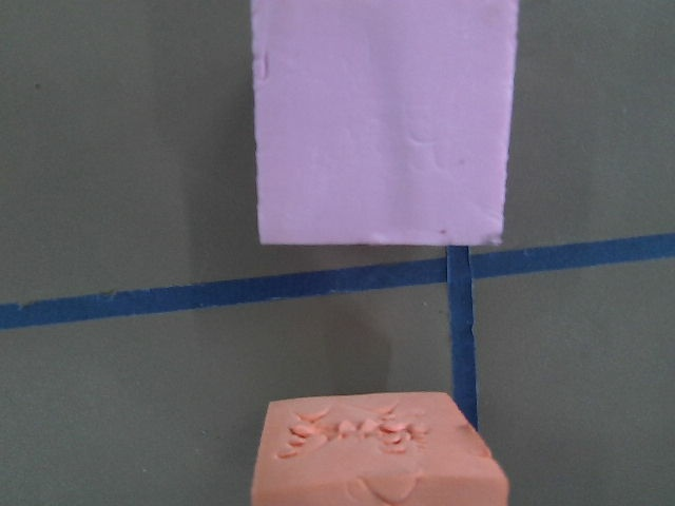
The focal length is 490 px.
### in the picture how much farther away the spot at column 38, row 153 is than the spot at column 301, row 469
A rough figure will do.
2 in.

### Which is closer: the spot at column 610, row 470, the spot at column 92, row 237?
That's the spot at column 92, row 237.

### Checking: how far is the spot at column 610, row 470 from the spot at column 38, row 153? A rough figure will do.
10 in or so.

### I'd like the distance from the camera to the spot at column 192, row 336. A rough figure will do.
The camera is 7 in from the spot at column 192, row 336.

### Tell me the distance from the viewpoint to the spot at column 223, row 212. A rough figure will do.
7 in from the camera.

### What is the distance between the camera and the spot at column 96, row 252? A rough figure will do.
The depth is 7 in.

